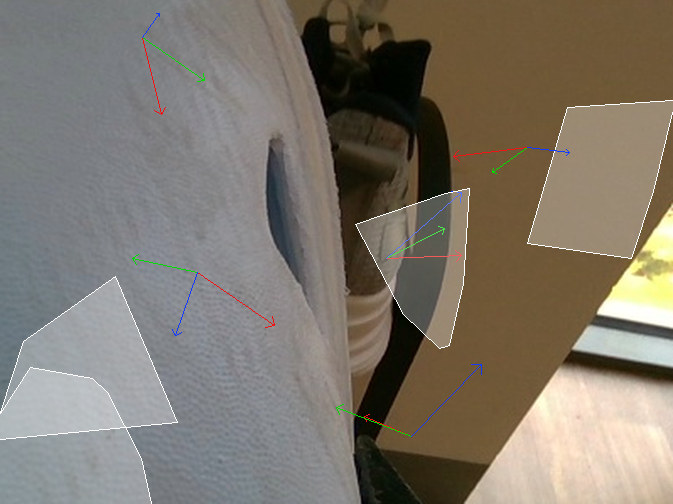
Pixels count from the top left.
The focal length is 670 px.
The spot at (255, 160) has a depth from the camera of 8.5 centimetres.
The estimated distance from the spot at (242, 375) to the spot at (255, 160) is 3.0 centimetres.
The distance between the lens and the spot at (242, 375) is 6.7 centimetres.
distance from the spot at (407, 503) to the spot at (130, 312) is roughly 3.9 centimetres
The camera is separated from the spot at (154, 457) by 5.9 centimetres.
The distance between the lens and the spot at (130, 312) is 6.3 centimetres.
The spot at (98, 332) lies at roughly 6.0 centimetres from the camera.
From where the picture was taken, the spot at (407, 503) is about 7.7 centimetres away.
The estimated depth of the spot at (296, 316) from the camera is 7.8 centimetres.
